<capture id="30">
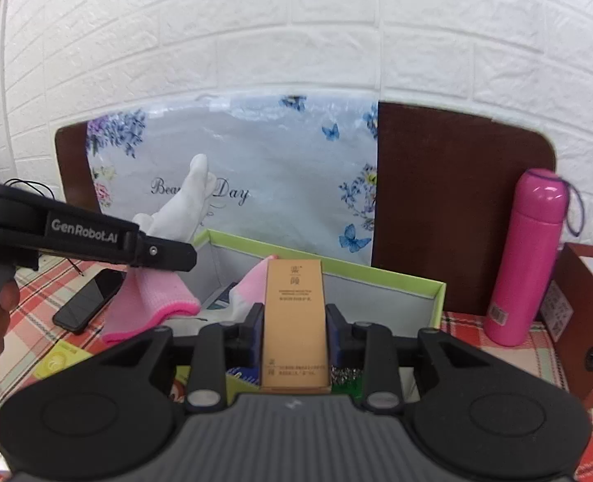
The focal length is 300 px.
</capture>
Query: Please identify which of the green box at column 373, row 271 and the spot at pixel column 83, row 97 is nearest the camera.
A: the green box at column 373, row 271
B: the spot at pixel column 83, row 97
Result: A
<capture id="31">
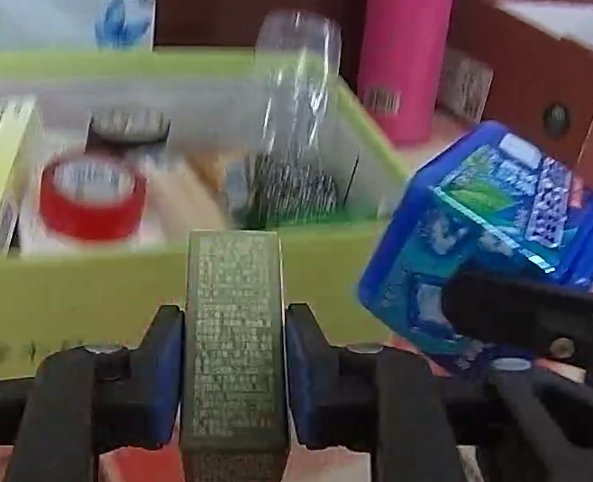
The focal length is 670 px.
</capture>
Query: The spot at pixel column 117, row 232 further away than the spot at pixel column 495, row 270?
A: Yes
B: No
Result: A
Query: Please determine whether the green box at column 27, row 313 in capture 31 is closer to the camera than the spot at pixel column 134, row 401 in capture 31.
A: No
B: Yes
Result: A
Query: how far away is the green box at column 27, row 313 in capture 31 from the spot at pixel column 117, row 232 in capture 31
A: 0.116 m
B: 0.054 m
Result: B
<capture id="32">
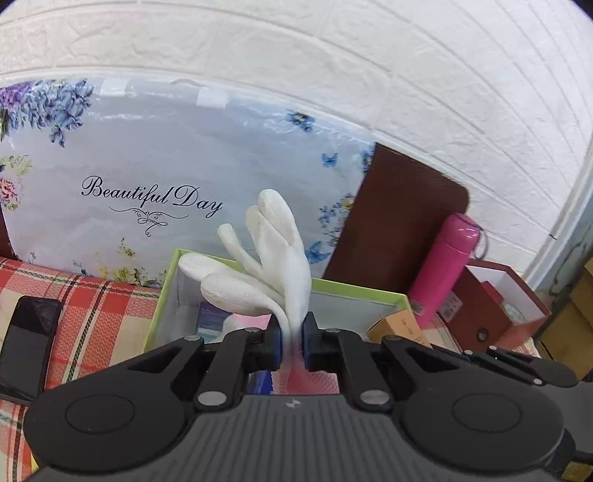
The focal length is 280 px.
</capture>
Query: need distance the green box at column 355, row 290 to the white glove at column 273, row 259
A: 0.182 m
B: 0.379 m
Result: A
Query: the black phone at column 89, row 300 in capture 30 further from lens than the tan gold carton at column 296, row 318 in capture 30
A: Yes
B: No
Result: A
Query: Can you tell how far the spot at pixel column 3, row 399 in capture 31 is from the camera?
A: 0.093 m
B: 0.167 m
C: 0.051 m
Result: A
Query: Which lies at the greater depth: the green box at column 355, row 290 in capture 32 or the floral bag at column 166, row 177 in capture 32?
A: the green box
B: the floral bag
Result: A
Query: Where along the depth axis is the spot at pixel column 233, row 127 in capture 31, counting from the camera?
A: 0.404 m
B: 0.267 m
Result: A
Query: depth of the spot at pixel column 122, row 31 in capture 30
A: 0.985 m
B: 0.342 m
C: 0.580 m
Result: B
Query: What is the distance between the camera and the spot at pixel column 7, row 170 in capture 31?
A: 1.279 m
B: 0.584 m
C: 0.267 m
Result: C
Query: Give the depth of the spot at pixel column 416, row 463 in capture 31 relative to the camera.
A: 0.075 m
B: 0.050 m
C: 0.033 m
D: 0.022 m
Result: A
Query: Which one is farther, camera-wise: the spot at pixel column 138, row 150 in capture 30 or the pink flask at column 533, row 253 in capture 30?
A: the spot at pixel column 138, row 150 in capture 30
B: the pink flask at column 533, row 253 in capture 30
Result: A
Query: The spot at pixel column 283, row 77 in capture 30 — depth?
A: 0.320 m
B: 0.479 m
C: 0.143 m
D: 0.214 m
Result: A
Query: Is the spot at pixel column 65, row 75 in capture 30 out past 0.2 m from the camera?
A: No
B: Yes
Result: B
